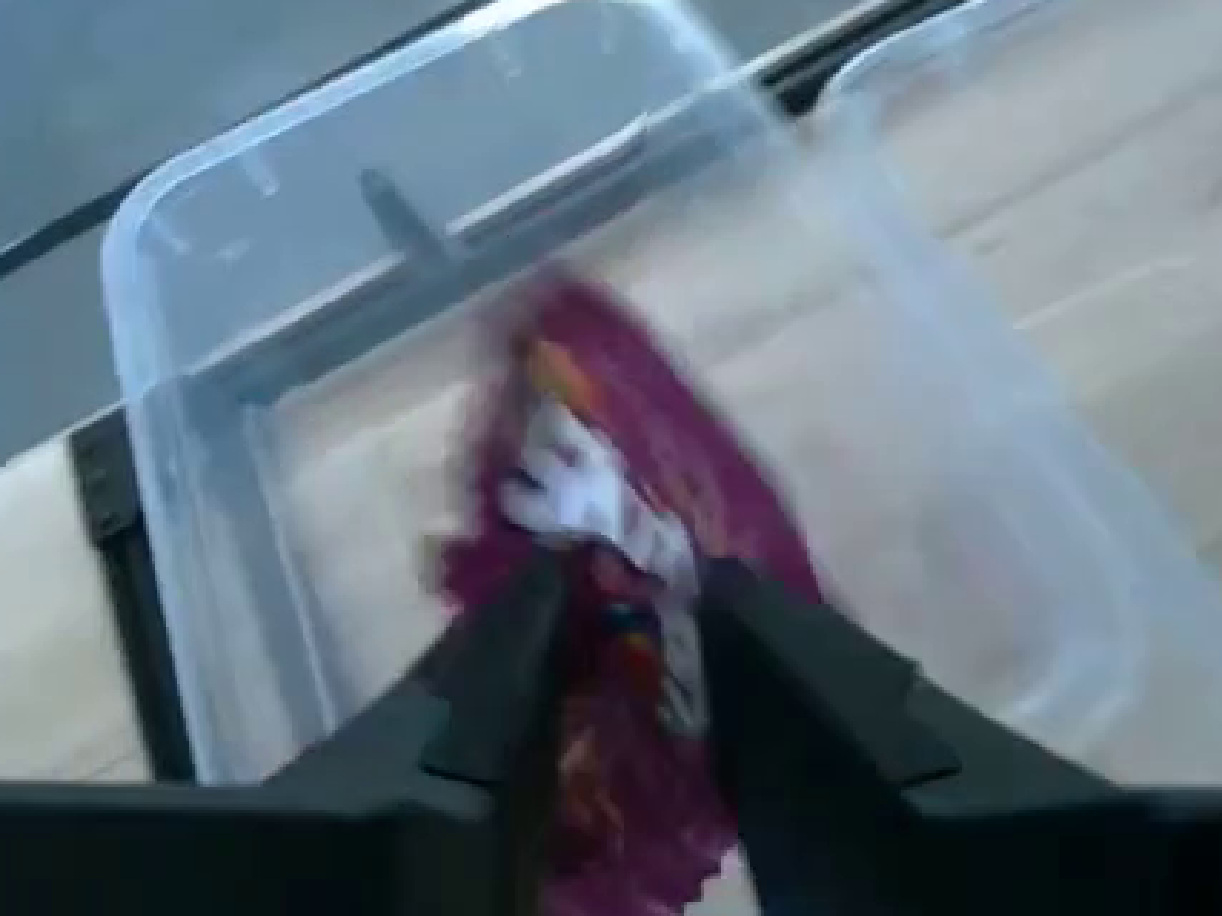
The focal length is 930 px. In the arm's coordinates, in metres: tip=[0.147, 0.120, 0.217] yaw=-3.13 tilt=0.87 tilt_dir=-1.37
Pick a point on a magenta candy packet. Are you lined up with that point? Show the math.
Magenta candy packet: pixel (613, 536)
Where the gripper would land if it went straight down: (647, 602)
Offset right in the image ≈ -0.002 m
Offset up in the image ≈ 0.004 m
Image right, in the arm's axes = (cos(yaw), sin(yaw)) = (cos(-3.13), sin(-3.13)) = (-1.000, -0.012)
Image up, in the arm's axes = (-sin(yaw), cos(yaw)) = (0.012, -1.000)
Move = offset right × image right + offset up × image up = -0.002 × (-1.000, -0.012) + 0.004 × (0.012, -1.000) = (0.002, -0.004) m
Target = tip + move = (0.147, 0.120) + (0.002, -0.004) = (0.149, 0.116) m
Distance to move = √(0.002² + (-0.004)²) = 0.004 m
Lined up (within 0.02 m)? 0.004 < 0.02, so yes
